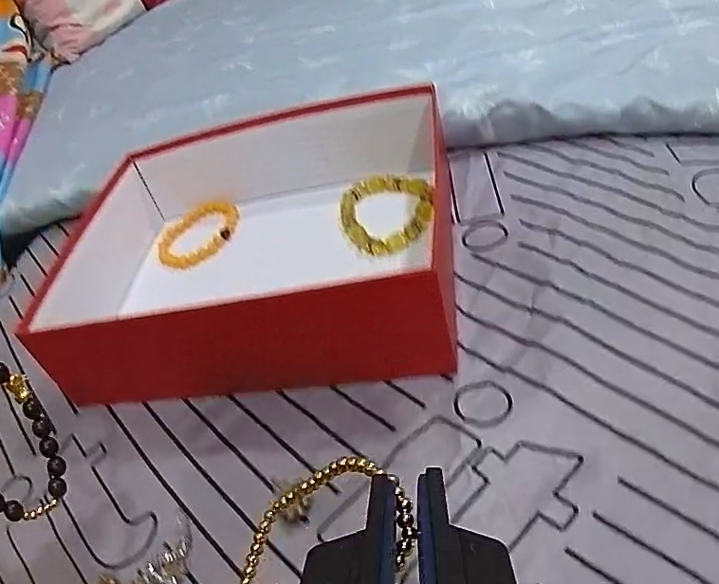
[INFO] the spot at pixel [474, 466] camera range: 0.233 m.
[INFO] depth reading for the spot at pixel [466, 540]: 0.093 m.
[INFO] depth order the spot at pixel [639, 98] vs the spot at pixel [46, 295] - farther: The spot at pixel [639, 98].
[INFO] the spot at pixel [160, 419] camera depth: 0.296 m.
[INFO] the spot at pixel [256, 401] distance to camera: 0.288 m.
